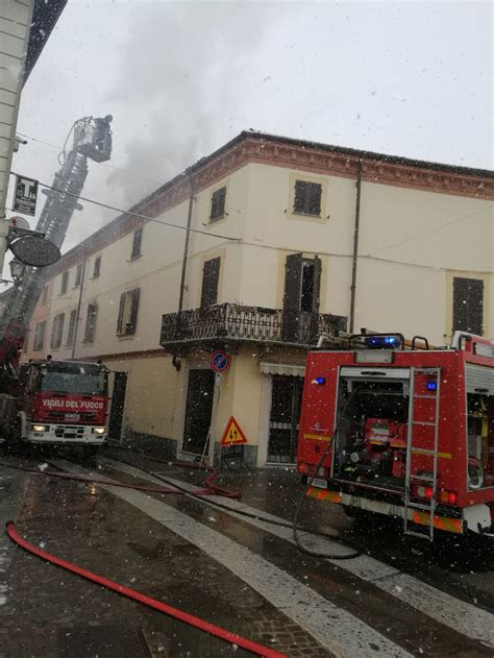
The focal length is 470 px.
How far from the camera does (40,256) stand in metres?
7.75

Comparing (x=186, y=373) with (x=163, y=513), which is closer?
(x=163, y=513)

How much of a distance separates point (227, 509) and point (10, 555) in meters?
3.88

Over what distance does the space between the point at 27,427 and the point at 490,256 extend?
15.2 metres

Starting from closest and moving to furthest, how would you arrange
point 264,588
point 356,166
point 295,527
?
point 264,588 → point 295,527 → point 356,166

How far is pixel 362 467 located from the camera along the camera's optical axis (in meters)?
7.29

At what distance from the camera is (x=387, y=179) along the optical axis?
15.7m

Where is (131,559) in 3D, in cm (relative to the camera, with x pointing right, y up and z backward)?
(-130, -260, -535)

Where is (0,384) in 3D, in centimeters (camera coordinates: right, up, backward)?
(-784, -176, -1509)

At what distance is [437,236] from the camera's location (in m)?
15.8

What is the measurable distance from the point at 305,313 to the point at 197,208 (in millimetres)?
6180

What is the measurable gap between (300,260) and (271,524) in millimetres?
9071

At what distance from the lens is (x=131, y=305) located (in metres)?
21.1

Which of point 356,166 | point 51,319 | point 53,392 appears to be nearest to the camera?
point 53,392

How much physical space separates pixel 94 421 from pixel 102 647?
405 inches

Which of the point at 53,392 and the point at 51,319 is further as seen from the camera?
the point at 51,319

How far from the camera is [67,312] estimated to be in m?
29.4

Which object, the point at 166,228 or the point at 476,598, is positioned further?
the point at 166,228

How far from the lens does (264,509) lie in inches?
338

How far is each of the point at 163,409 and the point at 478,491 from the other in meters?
13.0

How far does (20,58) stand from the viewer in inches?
307

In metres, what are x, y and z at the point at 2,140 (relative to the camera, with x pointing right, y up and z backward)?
(-3.91, 3.01, -7.58)

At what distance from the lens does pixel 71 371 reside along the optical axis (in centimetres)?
1330
